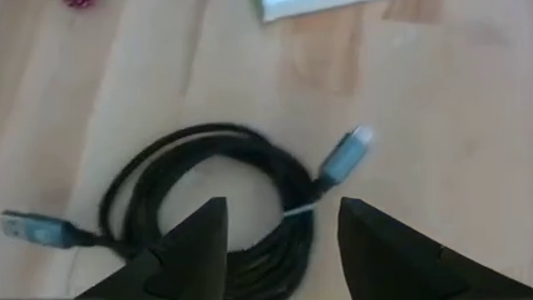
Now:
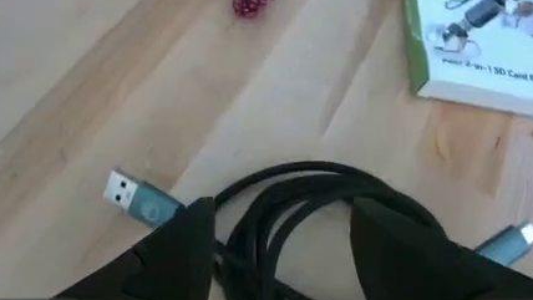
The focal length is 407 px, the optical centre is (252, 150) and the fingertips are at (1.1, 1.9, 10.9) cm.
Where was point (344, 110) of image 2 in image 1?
[200, 64]
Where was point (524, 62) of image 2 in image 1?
out of view
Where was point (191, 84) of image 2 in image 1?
[54, 94]
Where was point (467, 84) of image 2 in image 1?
out of view
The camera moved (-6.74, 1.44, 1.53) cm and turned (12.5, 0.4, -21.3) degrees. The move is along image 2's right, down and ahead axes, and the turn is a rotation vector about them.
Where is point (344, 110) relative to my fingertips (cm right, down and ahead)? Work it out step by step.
In image 1: (200, 64)
Lens distortion: small
With the camera's turn undone = (200, 64) rotated by (-12.5, -0.4, 21.3) degrees = (216, 139)
Shift in x = 216 - 344 = -128 px
Pixels from centre = 216 - 252 = -36 px
Depth = (focal length * move right - pixels from centre * move ahead) / shift = (407 * (-6.74) - (-36) * 1.53) / (-128) = (-2743.18 - (-55.08)) / (-128) = -2688.1 / (-128) = 21.0 cm
Right of the camera = (x - centre x) * depth / focal length = (344 - 252) * 21.0 / 407 = 4.7 cm
Down from the camera = (y - centre y) * depth / focal length = (110 - 150) * 21.0 / 407 = -2.1 cm
Offset = (right, down, depth) - fingertips = (4.7, -2.1, 21.0) - (1.1, 1.9, 10.9) = (3.6, -4.0, 10.1) cm
Between the fingers? no
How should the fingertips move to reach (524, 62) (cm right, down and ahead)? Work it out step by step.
In image 1: out of view, so can't triangulate
Estimated depth ~ 22.1 cm
Right of the camera ~ 15.0 cm
Down from the camera ~ -4.8 cm
Offset = (right, down, depth) - fingertips = (15.0, -4.8, 22.1) - (1.1, 1.9, 10.9) = (13.9, -6.7, 11.2) cm
Between the fingers? no
